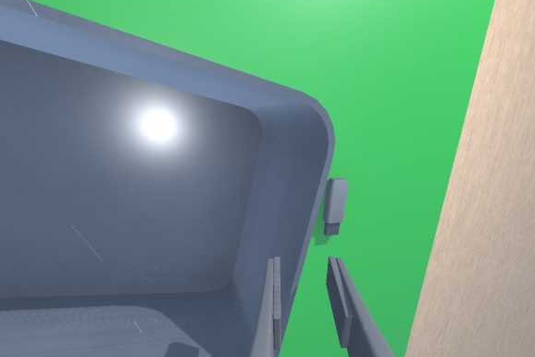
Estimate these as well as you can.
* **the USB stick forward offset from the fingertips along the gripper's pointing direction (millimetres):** 91
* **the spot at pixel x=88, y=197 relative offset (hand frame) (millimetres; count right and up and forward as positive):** -116, 11, 47
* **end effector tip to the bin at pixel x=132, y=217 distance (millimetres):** 111
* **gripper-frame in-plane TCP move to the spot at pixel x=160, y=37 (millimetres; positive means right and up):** -72, 90
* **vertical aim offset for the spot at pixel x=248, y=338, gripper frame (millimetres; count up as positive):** -58
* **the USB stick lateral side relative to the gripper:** right
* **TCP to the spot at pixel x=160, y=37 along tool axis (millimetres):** 79
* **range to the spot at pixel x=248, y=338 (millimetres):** 139
